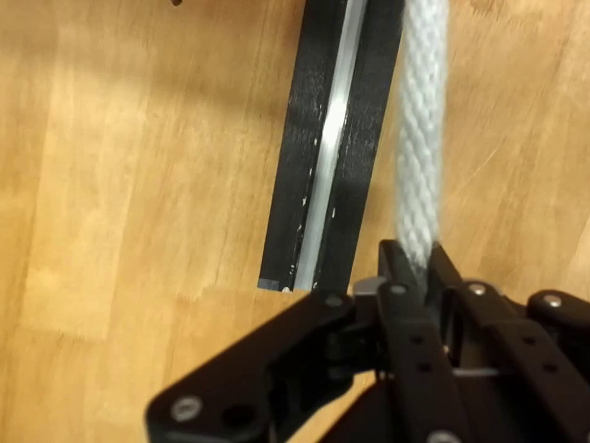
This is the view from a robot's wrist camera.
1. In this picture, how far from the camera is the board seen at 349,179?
322 millimeters.
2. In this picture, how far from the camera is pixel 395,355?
91 millimeters.
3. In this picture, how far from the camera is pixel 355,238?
330 millimeters.
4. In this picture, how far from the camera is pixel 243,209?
392 millimeters.
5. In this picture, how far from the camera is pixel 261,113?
374 millimeters.
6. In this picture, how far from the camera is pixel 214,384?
91 millimeters.
